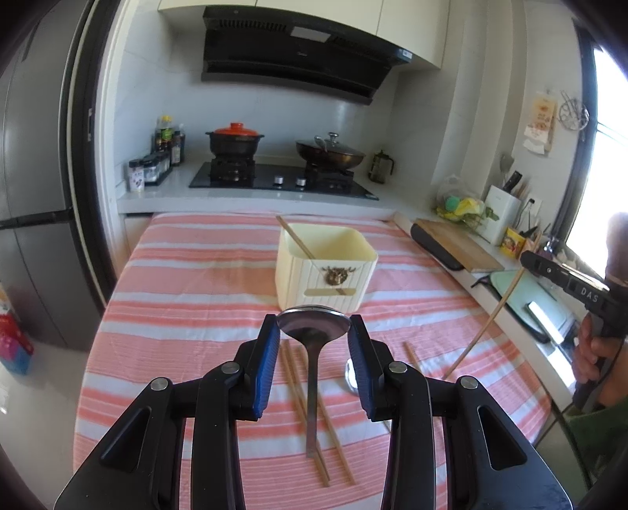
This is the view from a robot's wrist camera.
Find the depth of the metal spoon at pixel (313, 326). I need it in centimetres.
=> 12.5 centimetres.
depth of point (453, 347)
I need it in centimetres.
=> 41.6 centimetres.
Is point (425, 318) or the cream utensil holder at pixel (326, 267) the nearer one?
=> The cream utensil holder at pixel (326, 267).
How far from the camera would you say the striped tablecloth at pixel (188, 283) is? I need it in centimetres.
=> 44.0 centimetres.
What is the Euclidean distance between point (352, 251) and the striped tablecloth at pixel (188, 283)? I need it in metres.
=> 0.339 metres.
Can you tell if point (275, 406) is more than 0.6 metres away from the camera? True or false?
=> False.
